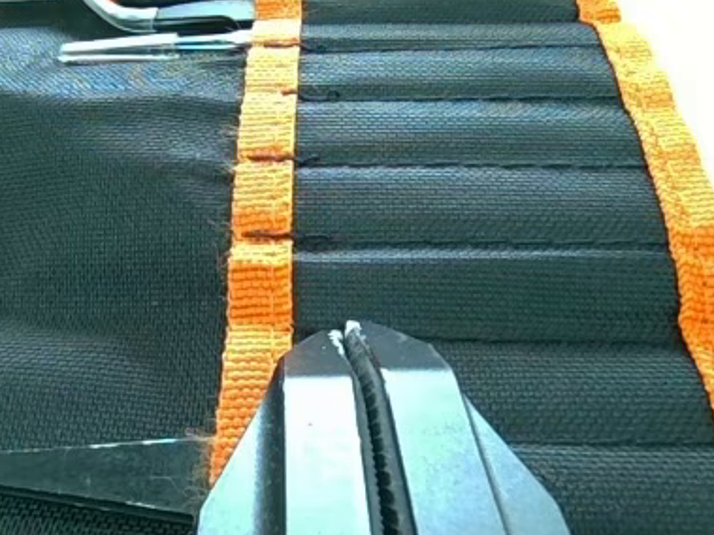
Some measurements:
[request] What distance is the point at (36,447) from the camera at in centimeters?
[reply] ~10.7 centimeters
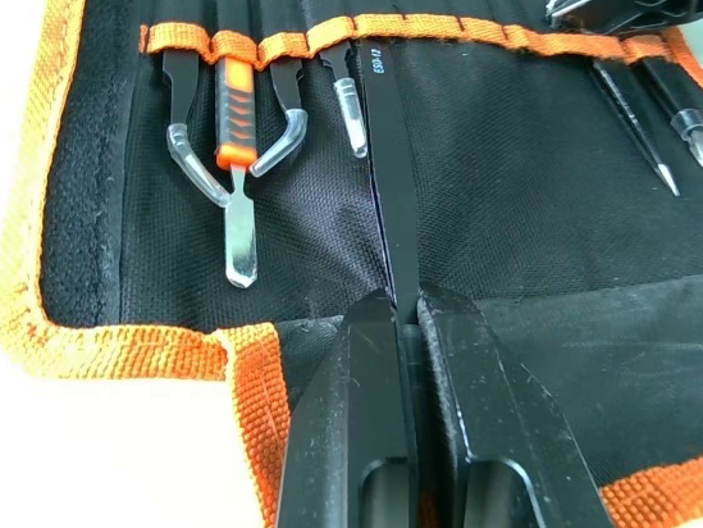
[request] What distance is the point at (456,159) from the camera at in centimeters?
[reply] ~11.6 centimeters
